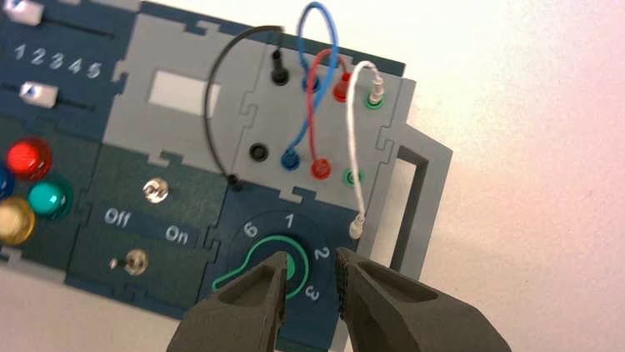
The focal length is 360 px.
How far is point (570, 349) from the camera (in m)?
0.320
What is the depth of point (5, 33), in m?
0.263
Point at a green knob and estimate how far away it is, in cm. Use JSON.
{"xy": [47, 196], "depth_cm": 25.1}
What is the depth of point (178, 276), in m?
0.254
